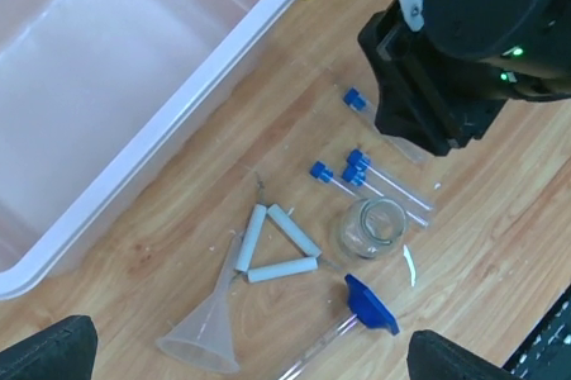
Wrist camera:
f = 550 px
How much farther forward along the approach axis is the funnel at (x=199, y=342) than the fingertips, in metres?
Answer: 0.128 m.
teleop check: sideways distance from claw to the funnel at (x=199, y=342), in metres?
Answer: Left: 0.039 m.
